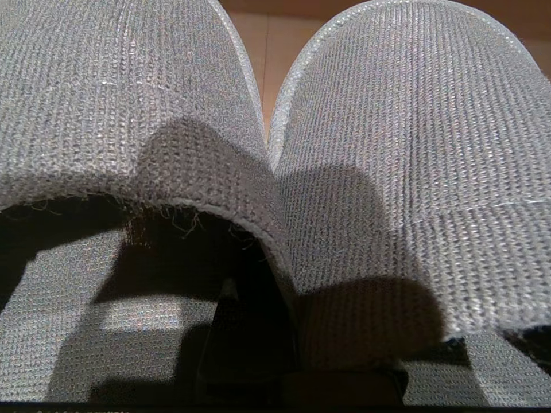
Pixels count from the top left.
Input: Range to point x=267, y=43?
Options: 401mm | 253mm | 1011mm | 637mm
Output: 637mm
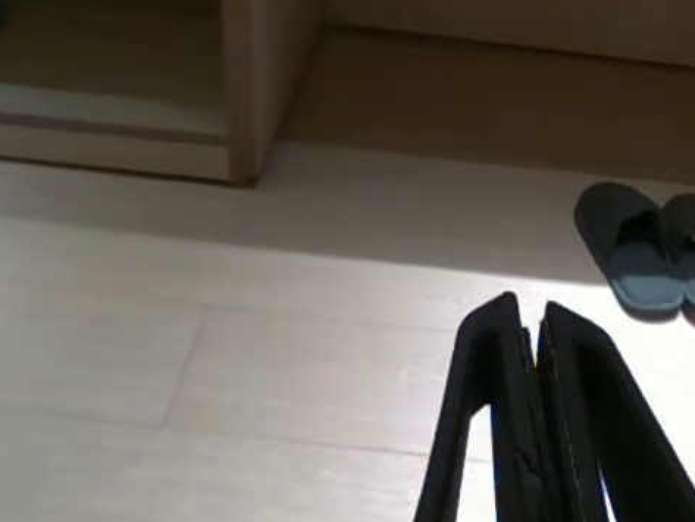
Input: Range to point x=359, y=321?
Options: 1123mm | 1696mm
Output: 1123mm
